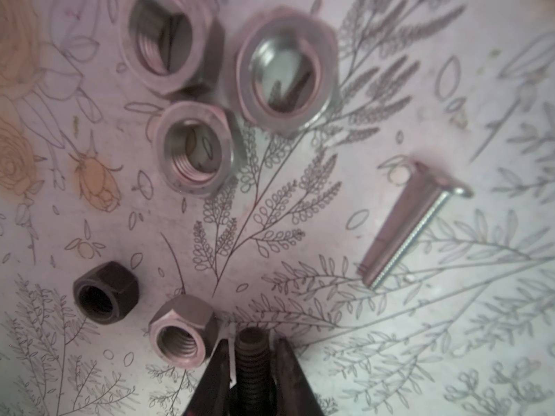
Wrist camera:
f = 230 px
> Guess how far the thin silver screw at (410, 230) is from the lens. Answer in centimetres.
about 7.3 cm
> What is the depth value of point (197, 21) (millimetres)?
about 57 mm
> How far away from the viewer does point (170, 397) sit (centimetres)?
about 10.6 cm
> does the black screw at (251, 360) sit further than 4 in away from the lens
no
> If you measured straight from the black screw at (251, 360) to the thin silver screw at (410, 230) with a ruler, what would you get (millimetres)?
about 63 mm
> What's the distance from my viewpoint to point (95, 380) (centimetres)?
about 11.0 cm
